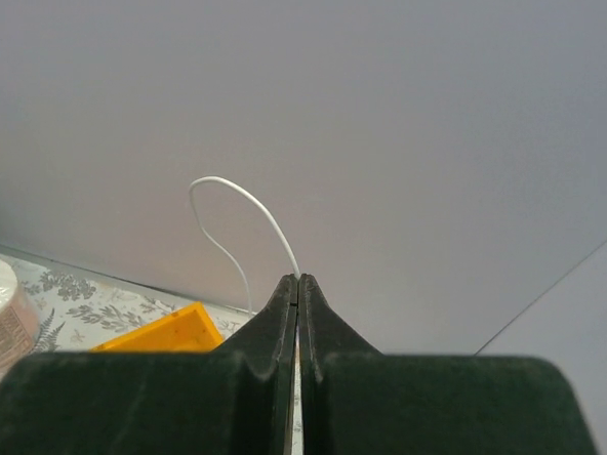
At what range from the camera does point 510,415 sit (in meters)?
0.031

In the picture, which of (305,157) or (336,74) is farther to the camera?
(305,157)

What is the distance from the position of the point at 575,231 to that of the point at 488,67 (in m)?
0.209

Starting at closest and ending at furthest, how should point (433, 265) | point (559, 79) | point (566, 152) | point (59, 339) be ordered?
point (559, 79)
point (566, 152)
point (433, 265)
point (59, 339)

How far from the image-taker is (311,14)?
1.083 ft

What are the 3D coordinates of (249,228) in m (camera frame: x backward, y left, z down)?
(-0.505, 0.067, 0.001)

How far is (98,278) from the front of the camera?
1.970 feet

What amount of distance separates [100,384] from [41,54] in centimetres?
47.4

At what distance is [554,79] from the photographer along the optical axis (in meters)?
0.324

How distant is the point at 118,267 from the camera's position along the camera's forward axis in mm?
610

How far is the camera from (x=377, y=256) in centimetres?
49.7

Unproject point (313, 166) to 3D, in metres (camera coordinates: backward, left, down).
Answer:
(-0.426, -0.010, -0.064)

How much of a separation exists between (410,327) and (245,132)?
0.364 meters

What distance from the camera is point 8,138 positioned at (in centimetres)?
47.7

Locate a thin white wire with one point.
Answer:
(243, 193)

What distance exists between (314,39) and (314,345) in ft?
1.042

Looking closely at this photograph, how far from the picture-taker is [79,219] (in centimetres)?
55.2

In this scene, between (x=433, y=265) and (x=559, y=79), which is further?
(x=433, y=265)
